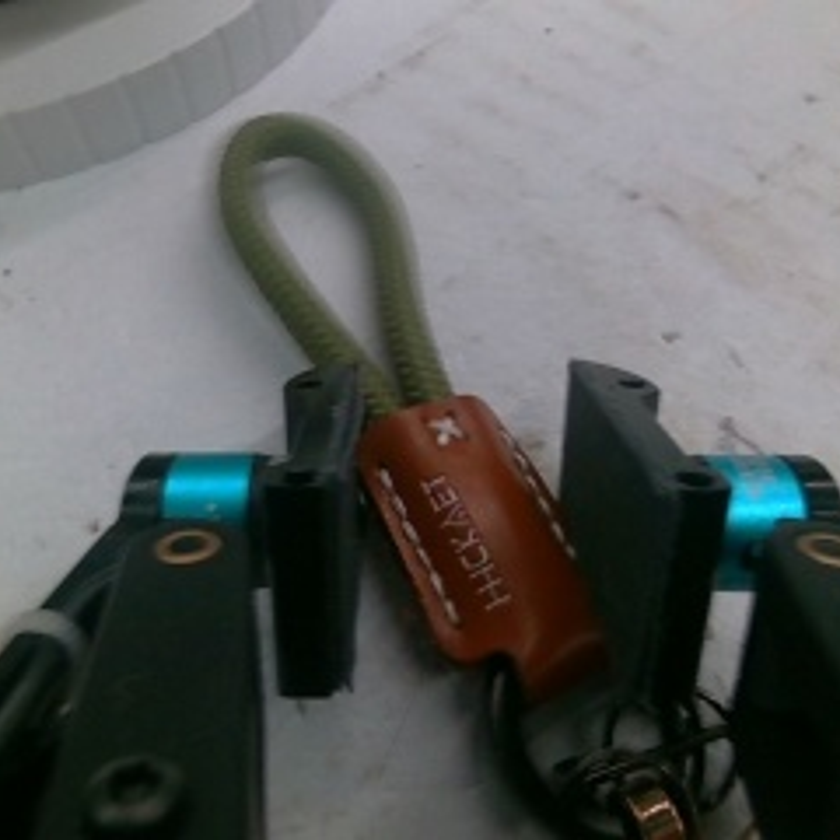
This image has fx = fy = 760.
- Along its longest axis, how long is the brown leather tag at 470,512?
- 3.6 centimetres
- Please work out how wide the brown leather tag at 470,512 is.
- 1.9 centimetres
